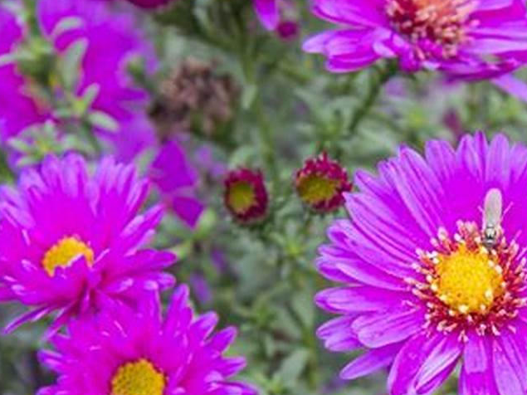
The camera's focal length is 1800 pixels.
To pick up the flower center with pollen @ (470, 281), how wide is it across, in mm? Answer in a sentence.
Measured across, the flower center with pollen @ (470, 281) comes to 14 mm.
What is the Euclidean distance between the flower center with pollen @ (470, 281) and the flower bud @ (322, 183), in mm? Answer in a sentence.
The vector from the flower center with pollen @ (470, 281) to the flower bud @ (322, 183) has a length of 24 mm.
